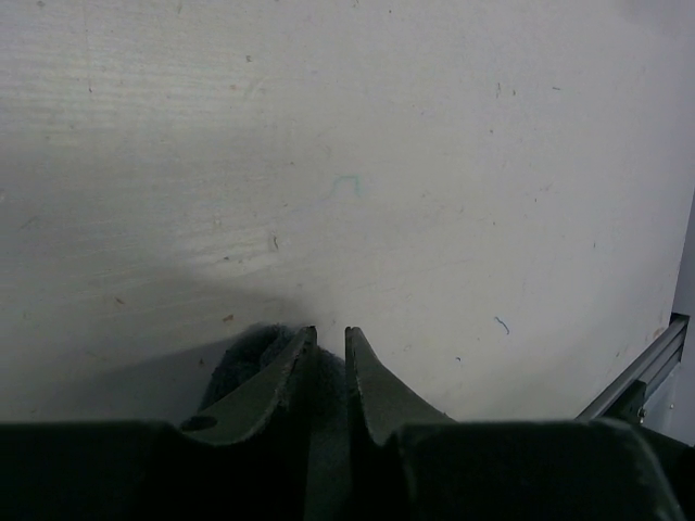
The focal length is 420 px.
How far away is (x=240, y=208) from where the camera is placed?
13.2 centimetres

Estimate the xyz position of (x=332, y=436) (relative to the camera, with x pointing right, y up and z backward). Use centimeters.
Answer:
(-0.7, -5.3, -12.9)

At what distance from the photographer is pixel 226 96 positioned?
0.404ft

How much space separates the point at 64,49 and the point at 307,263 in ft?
0.296

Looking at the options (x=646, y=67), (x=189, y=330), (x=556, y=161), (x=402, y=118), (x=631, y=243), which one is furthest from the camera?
(x=631, y=243)

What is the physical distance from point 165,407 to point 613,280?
385mm

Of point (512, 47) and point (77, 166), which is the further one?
point (512, 47)

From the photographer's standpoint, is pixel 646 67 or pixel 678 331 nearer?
pixel 646 67

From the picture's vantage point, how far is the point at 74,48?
0.098 metres

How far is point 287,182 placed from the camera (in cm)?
14.2

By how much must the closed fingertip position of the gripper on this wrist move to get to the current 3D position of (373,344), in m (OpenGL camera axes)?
(0.016, -0.011, -0.036)

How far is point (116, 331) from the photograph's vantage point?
115 mm

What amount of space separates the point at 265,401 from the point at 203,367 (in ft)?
0.192

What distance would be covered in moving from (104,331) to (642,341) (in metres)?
0.559

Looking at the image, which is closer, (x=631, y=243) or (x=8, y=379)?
(x=8, y=379)

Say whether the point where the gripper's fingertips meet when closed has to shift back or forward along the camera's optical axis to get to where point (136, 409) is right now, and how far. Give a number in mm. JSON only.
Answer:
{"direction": "back", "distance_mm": 26}

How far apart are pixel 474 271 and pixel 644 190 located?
0.903 ft

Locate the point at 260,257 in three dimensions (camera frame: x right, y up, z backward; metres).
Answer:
(-0.031, 0.002, -0.140)

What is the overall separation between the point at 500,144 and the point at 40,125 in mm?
196

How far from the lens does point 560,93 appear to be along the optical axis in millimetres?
252

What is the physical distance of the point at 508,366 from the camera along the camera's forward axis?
0.274 metres

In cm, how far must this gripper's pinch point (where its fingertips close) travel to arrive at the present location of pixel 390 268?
4.7

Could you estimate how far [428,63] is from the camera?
0.175 meters

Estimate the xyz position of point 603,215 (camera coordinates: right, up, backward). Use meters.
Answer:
(0.198, 0.039, -0.335)

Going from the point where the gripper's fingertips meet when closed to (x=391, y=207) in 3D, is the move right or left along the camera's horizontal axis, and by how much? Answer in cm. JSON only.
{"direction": "right", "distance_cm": 2.3}

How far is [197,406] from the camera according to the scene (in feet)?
0.444

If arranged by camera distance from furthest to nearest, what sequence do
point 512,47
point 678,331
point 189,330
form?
point 678,331 → point 512,47 → point 189,330
